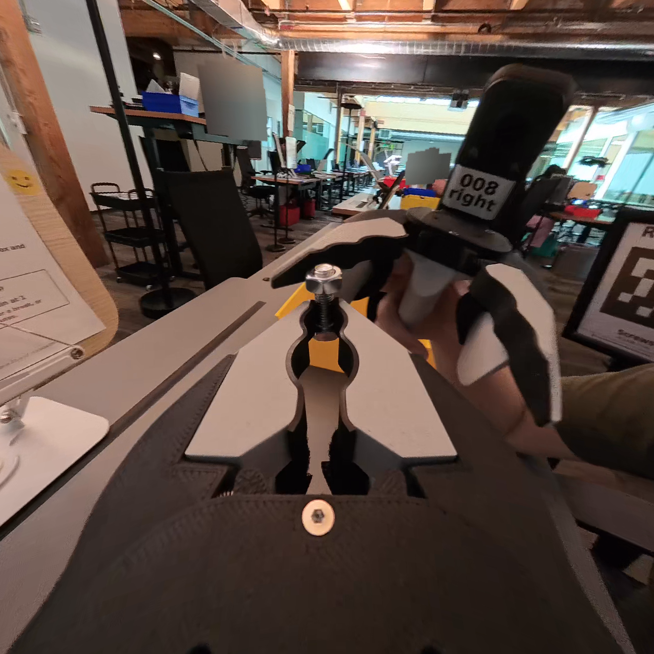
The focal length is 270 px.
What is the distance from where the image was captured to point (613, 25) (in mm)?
3817

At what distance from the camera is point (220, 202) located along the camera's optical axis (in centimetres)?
104.9

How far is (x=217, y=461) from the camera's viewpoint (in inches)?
2.52

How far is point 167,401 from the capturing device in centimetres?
42.4

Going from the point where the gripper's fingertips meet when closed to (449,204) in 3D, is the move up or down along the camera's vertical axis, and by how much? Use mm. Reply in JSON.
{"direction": "up", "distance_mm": 77}

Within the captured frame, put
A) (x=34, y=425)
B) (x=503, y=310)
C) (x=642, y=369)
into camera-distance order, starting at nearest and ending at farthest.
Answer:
(x=503, y=310) < (x=642, y=369) < (x=34, y=425)

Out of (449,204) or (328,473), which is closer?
(449,204)

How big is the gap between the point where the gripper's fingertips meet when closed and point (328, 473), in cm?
28.0

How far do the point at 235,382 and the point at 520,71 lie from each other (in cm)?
20.6

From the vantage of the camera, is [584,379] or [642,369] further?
[584,379]

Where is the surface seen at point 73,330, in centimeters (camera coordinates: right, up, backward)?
(-27.8, -0.4, -30.0)

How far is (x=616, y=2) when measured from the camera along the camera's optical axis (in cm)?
361.7

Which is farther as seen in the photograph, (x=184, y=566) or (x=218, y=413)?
(x=218, y=413)

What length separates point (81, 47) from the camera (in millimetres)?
3641

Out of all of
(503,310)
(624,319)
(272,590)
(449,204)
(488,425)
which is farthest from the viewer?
(624,319)

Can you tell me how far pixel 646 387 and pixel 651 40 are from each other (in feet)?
22.134

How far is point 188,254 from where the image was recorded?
3.077 meters

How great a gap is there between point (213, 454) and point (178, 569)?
23mm

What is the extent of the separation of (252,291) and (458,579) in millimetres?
799

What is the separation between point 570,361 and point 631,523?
74.14 inches

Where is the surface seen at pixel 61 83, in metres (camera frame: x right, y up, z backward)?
(-3.399, 3.116, -3.513)

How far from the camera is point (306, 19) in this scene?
4633 millimetres

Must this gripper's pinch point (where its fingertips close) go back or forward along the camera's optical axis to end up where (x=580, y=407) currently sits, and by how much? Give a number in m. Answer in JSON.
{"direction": "forward", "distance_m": 0.166}

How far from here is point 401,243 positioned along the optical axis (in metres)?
0.166

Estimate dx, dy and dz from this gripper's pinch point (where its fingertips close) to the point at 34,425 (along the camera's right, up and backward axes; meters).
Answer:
(-0.388, -0.146, -0.212)

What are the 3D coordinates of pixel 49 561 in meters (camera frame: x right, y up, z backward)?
(-0.256, -0.217, -0.254)

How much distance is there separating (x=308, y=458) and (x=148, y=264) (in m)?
2.679
